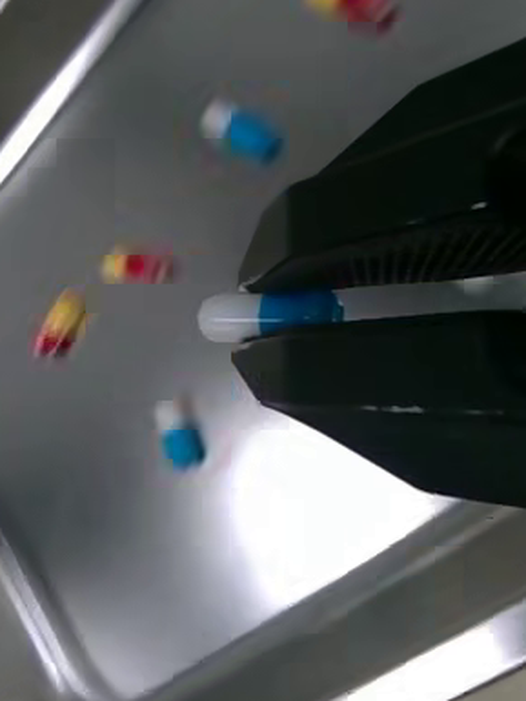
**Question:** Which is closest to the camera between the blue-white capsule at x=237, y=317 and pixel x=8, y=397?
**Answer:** The blue-white capsule at x=237, y=317

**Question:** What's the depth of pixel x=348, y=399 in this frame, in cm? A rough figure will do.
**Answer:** About 7 cm

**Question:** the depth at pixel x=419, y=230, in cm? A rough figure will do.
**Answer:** About 7 cm

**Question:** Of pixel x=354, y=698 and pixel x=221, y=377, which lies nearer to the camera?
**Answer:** Pixel x=354, y=698

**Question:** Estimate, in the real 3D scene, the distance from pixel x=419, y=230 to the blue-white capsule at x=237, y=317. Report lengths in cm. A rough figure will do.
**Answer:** About 4 cm

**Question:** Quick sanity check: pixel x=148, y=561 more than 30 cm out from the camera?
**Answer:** No

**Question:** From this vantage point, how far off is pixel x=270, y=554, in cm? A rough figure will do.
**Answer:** About 18 cm

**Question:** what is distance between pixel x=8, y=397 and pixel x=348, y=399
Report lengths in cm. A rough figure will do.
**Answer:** About 18 cm

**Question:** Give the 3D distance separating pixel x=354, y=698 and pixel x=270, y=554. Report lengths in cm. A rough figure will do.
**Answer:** About 4 cm

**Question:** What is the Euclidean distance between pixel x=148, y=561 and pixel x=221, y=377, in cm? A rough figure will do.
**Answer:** About 6 cm

